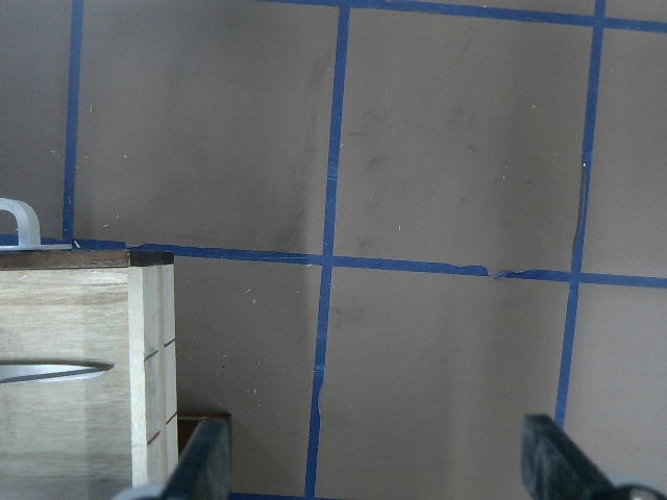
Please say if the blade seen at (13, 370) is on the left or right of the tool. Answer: The blade seen at (13, 370)? left.
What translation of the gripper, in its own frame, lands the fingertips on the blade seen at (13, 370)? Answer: You'd move 9.5 inches to the left, 1.8 inches down and 6.9 inches forward.
